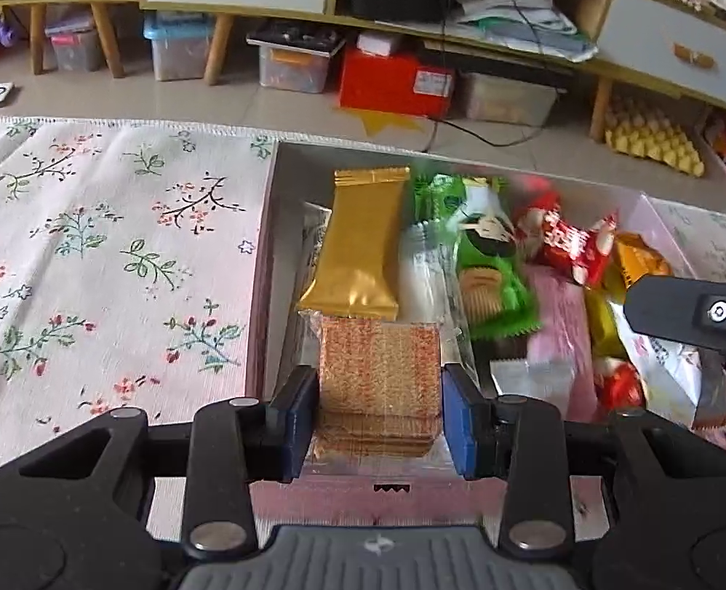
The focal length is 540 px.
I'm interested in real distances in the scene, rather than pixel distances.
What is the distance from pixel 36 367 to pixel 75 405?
30 mm

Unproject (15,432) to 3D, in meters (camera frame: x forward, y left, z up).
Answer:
(0.197, 0.151, -0.063)

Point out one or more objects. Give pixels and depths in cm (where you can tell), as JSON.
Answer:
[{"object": "pink box", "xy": [260, 296], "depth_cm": 21.4}, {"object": "floral tablecloth", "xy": [18, 267], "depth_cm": 25.5}, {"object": "clear-wrapped wafer pack", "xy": [380, 376]}]

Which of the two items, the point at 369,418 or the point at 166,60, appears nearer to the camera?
the point at 369,418

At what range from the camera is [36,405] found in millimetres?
208

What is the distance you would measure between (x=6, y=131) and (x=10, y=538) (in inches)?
15.39

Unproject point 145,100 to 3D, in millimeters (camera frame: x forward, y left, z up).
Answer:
(988, 447, 387)

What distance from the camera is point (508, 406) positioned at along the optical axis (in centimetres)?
10.4

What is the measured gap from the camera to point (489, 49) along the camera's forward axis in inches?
38.01

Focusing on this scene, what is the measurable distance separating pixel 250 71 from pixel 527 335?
40.75 inches

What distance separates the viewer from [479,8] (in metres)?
0.916

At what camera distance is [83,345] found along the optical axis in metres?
0.234

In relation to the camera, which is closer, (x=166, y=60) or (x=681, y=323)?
(x=681, y=323)

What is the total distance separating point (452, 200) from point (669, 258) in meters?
0.150

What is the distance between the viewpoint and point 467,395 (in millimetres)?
116

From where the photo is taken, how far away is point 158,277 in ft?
0.885

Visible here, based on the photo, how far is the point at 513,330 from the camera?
24.3cm
